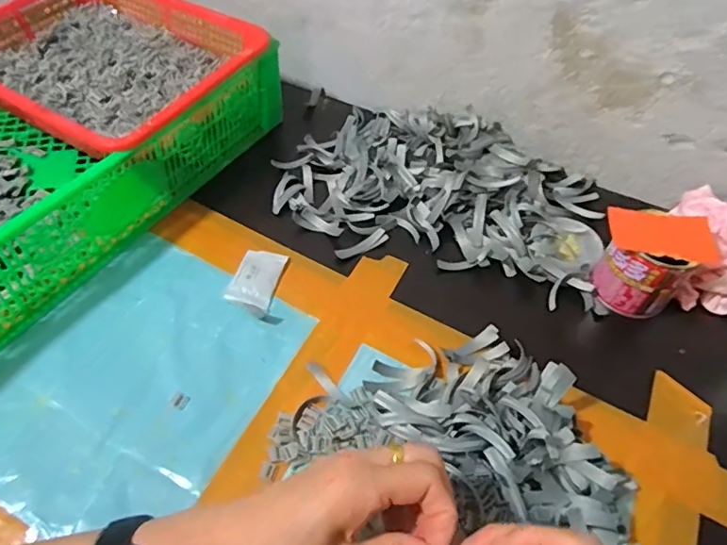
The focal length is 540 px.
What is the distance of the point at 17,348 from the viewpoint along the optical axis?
16.54 inches

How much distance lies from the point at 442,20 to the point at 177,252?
361mm

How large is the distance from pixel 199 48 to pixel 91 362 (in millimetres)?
378

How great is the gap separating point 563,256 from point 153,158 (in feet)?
1.296

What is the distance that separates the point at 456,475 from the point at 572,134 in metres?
0.384

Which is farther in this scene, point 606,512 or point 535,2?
point 535,2

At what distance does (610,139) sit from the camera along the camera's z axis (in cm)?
57.2

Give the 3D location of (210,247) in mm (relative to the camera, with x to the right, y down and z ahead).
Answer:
(-150, -24, 515)

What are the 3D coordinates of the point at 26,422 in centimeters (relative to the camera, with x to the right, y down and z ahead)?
(-24.7, 11.1, 37.4)

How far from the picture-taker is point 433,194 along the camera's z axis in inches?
22.02

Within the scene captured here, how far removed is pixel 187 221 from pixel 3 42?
30.6cm

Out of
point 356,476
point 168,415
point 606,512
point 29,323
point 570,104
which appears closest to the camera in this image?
point 356,476

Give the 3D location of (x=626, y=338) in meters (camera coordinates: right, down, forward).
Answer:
(0.247, 0.063, 0.529)

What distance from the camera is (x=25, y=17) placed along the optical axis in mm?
585

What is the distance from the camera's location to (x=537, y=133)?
59.9 cm

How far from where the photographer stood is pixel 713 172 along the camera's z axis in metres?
0.548

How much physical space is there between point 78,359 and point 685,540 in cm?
45.7

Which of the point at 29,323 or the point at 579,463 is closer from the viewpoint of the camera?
the point at 579,463

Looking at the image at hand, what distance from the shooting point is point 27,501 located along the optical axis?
34.8 centimetres

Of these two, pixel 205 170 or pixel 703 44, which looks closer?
pixel 703 44

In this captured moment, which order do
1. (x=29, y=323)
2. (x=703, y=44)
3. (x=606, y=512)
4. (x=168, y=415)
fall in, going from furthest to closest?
(x=703, y=44) > (x=29, y=323) > (x=168, y=415) > (x=606, y=512)

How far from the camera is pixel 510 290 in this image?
509 mm

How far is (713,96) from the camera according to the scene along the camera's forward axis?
50.9 centimetres
